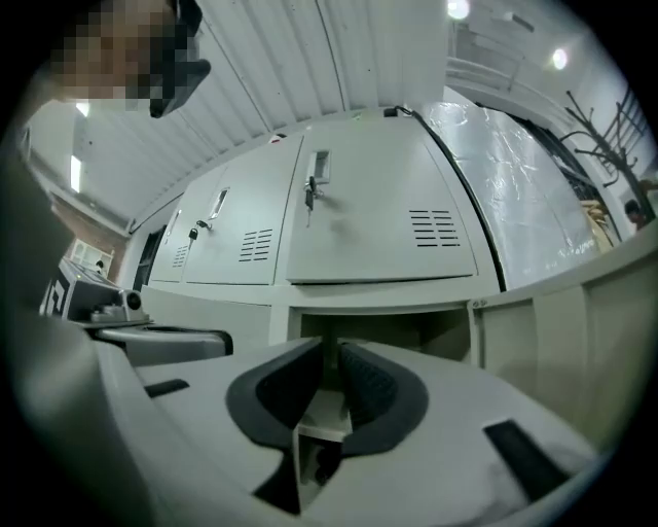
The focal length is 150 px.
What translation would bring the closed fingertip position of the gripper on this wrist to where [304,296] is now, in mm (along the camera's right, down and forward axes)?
(-27, -3, 101)

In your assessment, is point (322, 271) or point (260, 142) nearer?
point (322, 271)

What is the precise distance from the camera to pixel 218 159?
129.8cm

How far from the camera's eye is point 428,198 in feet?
0.681

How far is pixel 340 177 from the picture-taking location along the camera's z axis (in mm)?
246

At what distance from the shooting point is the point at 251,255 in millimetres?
257

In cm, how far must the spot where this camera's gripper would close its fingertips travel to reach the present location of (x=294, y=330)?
11.8

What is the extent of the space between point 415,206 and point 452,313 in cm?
23.6

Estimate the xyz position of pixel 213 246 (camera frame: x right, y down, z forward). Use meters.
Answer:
(-0.258, -0.031, 0.297)

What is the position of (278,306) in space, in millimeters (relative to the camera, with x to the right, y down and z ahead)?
(-74, 65, 213)

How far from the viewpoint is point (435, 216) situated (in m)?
0.196

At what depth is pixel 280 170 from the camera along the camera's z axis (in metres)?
0.327

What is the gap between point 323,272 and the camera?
193 mm

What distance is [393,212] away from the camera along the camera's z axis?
0.208 meters

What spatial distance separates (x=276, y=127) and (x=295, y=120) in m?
0.194

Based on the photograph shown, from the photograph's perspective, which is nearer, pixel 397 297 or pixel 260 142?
pixel 397 297

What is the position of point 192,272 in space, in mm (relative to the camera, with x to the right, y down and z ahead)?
(-317, 27, 291)

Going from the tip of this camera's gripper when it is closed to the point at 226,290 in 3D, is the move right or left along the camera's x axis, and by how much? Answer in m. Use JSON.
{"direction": "left", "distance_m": 0.177}

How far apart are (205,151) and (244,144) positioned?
0.513 m

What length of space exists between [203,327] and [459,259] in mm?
373

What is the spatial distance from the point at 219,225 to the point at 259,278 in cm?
19.8

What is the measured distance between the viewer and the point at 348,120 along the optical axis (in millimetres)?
327

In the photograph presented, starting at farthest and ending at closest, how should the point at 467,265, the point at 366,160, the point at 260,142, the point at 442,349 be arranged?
1. the point at 260,142
2. the point at 442,349
3. the point at 366,160
4. the point at 467,265

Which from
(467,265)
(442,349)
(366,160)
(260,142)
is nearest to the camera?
(467,265)

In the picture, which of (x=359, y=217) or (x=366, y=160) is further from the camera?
(x=366, y=160)

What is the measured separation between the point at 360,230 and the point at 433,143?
28.3 centimetres

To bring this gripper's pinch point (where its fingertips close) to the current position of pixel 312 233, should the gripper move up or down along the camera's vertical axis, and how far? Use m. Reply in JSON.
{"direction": "up", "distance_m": 0.092}
